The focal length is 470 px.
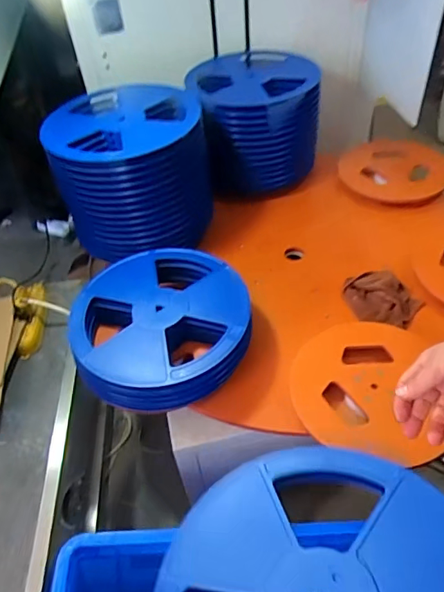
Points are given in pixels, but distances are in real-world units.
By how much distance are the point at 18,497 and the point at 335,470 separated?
1.889 ft

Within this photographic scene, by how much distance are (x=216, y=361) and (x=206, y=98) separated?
63.6 centimetres

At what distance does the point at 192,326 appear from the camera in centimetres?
84.8

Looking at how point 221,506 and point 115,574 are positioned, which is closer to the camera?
point 221,506

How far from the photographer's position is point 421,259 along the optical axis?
4.214 feet

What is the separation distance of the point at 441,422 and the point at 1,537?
0.709 meters

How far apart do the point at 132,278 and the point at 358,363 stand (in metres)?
0.467

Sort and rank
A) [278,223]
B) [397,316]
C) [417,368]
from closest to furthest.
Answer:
[417,368]
[397,316]
[278,223]

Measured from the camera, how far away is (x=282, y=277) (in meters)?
1.049

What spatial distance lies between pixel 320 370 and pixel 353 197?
0.568m

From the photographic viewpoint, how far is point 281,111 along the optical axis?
1.098m

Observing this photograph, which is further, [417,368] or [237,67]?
[237,67]

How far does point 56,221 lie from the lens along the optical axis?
2.031 metres

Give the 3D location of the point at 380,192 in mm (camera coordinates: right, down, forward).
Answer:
(402, -262, 1204)

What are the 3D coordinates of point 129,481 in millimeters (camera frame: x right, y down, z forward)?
(-247, 494, 1266)

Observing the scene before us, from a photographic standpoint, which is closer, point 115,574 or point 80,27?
point 115,574

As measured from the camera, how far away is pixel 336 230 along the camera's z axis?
1238 millimetres

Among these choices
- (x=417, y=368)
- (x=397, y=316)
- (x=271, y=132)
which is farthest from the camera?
(x=271, y=132)

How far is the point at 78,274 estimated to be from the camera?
5.754 ft

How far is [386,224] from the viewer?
1215 millimetres

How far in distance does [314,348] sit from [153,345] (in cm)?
28.8

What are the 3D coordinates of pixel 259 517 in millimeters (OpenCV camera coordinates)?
(41, 240, 515)

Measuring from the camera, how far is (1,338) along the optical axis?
3.281 ft
